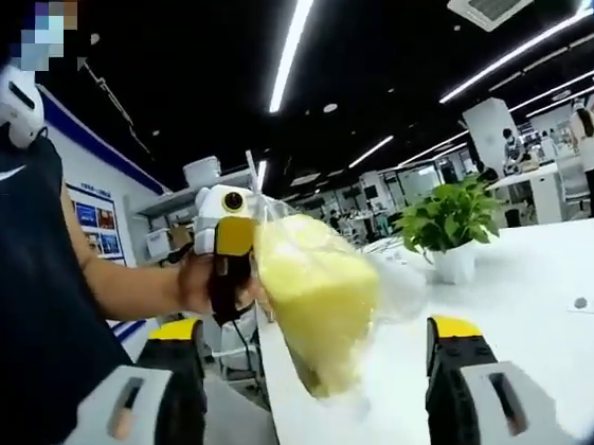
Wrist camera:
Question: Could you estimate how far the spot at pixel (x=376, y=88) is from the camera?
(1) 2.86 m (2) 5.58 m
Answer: 1

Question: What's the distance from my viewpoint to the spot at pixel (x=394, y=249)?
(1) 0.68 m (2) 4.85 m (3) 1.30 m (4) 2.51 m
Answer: 3

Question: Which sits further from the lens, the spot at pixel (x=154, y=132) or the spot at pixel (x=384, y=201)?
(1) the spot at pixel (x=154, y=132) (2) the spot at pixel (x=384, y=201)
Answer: 2

